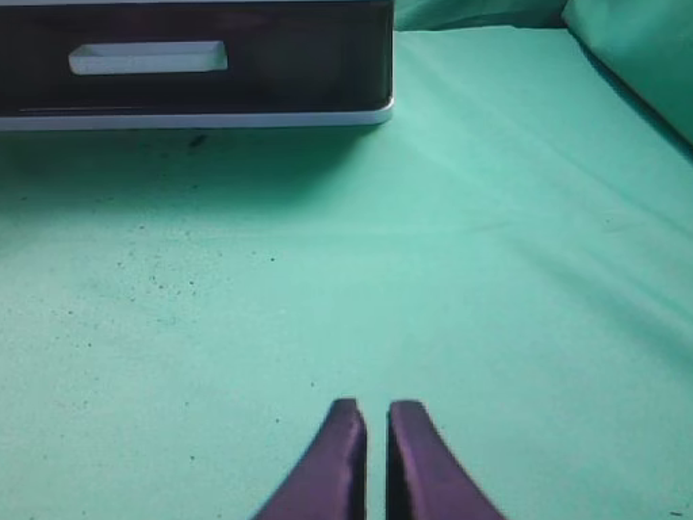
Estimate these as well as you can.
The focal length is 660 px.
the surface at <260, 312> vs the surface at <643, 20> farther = the surface at <643, 20>
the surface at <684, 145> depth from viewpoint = 0.437 m
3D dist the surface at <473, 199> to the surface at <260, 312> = 0.151 m
